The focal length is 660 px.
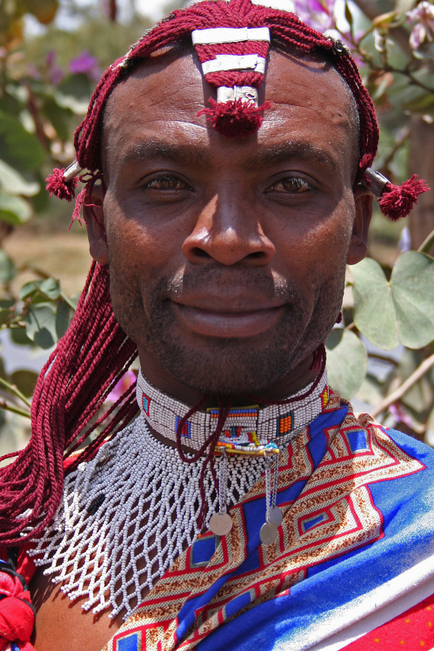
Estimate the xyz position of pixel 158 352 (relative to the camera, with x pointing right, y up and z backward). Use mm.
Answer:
(-123, -57, -1407)

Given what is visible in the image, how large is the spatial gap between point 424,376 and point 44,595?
62.8 inches

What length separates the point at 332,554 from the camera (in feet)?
4.22

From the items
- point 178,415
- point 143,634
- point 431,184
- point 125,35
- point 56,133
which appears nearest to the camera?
point 143,634

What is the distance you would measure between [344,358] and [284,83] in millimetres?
955

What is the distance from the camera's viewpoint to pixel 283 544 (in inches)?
52.5

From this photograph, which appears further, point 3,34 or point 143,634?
point 3,34

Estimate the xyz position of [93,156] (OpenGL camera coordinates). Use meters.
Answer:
(-0.30, 0.41, -1.61)

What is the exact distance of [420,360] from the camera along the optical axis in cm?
248

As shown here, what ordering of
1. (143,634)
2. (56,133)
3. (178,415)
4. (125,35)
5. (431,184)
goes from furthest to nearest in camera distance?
1. (125,35)
2. (56,133)
3. (431,184)
4. (178,415)
5. (143,634)

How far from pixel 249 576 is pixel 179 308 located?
547 millimetres

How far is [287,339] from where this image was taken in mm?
1349

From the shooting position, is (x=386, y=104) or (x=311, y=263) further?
(x=386, y=104)

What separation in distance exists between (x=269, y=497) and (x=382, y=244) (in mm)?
15255

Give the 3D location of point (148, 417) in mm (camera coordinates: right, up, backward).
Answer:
(-164, -220, -1584)

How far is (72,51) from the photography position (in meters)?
16.8

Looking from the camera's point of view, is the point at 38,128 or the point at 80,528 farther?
the point at 38,128

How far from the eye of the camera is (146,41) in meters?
1.44

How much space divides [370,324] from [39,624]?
1.22 metres

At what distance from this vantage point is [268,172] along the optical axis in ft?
4.36

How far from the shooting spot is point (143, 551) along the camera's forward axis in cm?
142

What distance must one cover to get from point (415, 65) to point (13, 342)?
191 cm

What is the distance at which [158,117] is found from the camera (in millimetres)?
1374
